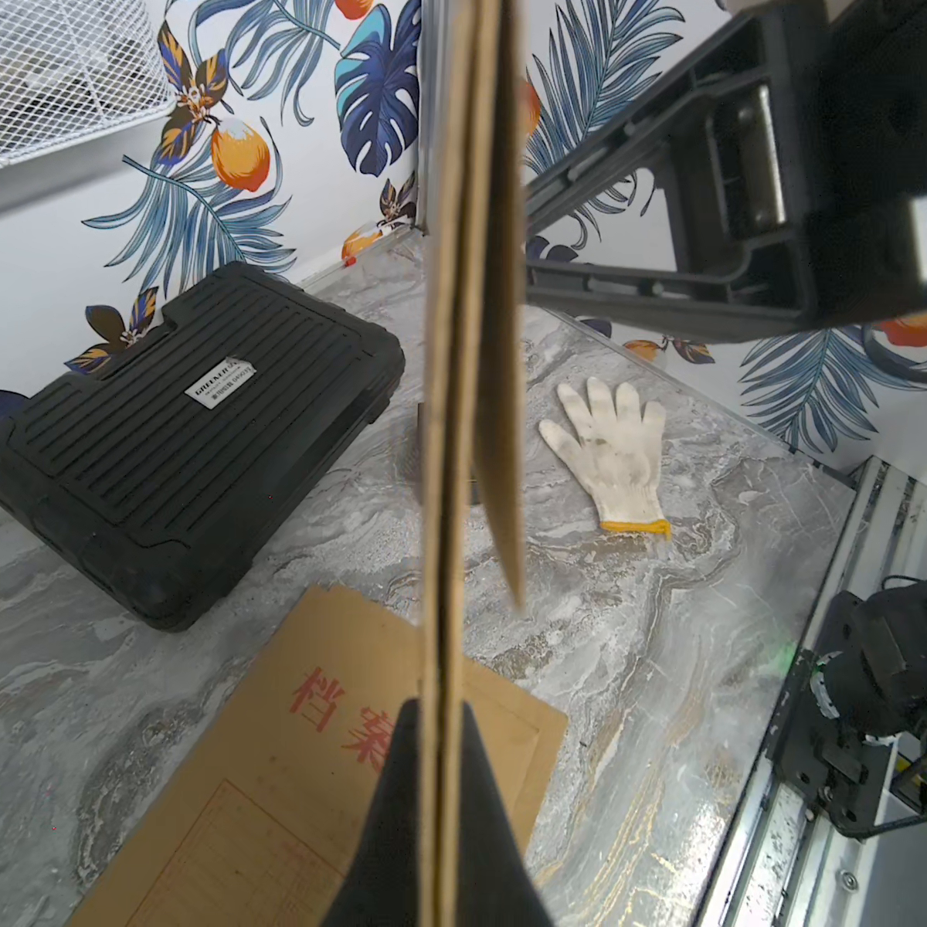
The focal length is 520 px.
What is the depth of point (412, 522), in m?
0.542
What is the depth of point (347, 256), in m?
0.841
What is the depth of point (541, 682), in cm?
45.8
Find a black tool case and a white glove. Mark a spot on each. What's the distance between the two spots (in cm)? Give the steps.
Black tool case: pixel (155, 461), depth ≈ 47.6 cm
White glove: pixel (614, 461), depth ≈ 60.1 cm
Gap across the image ≈ 46.3 cm
Depth gap = 60.1 − 47.6 = 12.5 cm
Distance = √(gap across the image² + depth gap²) = √(46.3² + 12.5²) = 48.0 cm
